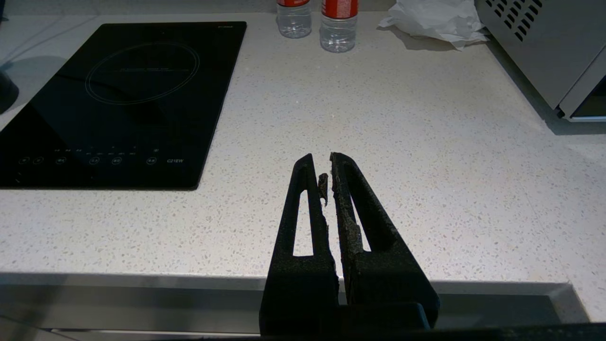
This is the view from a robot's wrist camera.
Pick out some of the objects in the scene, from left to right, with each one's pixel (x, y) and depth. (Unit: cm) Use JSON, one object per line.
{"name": "black round object", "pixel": [9, 91], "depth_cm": 47.6}
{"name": "black induction cooktop", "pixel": [138, 106], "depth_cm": 46.2}
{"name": "clear plastic bottle", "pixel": [294, 19], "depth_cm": 56.4}
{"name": "clear plastic bottle", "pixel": [339, 22], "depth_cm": 51.3}
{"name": "white plastic bag", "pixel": [457, 22], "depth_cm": 54.2}

